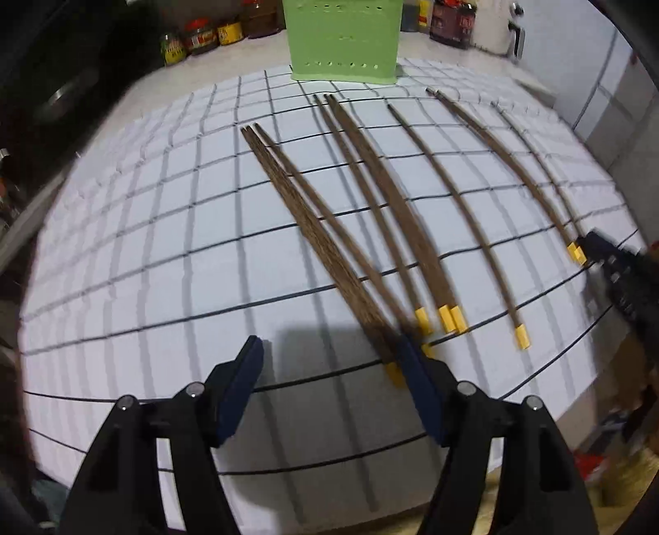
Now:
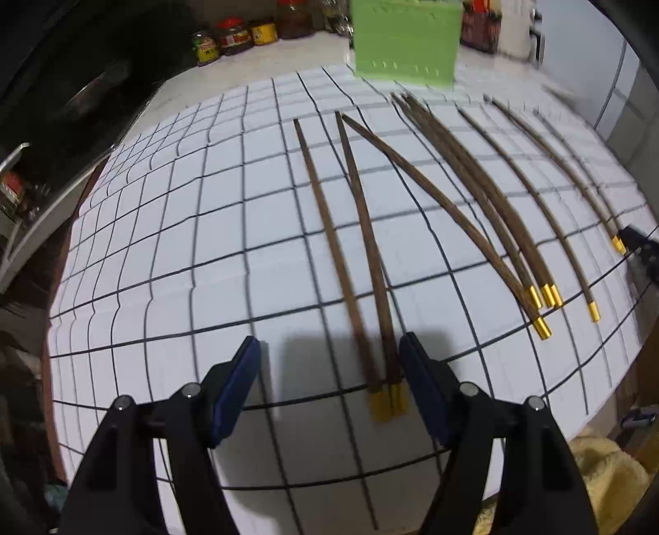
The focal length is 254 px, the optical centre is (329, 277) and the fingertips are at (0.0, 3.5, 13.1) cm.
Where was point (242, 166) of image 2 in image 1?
[196, 170]
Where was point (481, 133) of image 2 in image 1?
[406, 128]
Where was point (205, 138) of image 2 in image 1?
[167, 141]
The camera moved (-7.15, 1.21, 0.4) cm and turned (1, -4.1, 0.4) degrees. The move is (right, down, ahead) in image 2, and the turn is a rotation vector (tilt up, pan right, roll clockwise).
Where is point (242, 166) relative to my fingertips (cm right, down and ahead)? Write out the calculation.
In image 1: (196, 170)
Lens distortion: too large to triangulate
Depth by eye ≈ 20.0 cm
Right of the camera ≈ -7.6 cm
Down from the camera ≈ -9.9 cm
Offset = (right, down, depth) - fingertips = (-7.6, -9.9, 20.0) - (0.0, 3.5, 13.1) = (-7.6, -13.4, 6.9) cm
Between the fingers? no
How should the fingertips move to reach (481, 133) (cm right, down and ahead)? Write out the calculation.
In image 1: (406, 128)
Lens distortion: too large to triangulate
Depth by eye ≈ 20.1 cm
Right of the camera ≈ 16.1 cm
Down from the camera ≈ -15.3 cm
Offset = (right, down, depth) - fingertips = (16.1, -15.3, 20.1) - (0.0, 3.5, 13.1) = (16.1, -18.8, 7.0) cm
Between the fingers? no
